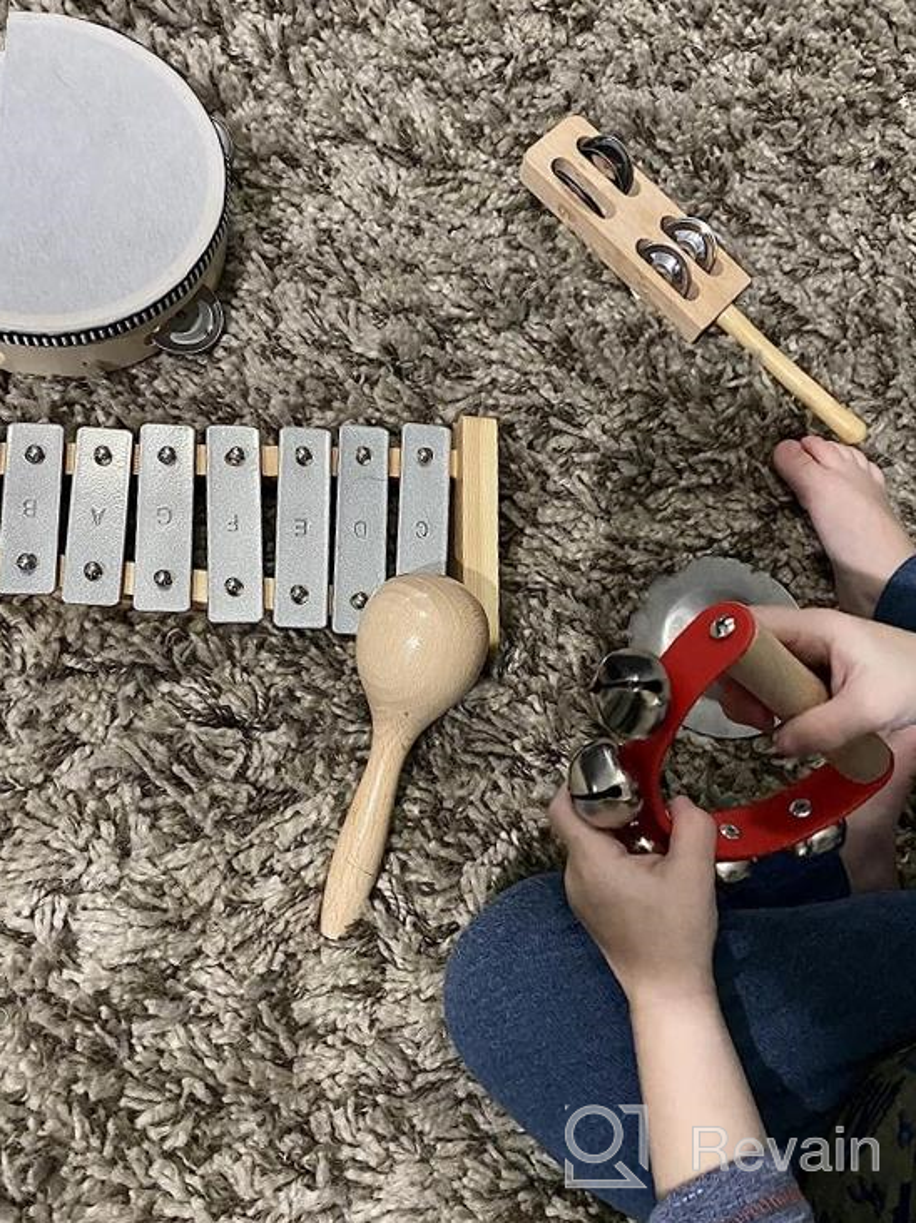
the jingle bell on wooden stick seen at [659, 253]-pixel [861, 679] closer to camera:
pixel [861, 679]
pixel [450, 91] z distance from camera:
90.5 cm
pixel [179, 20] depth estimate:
89.0 cm
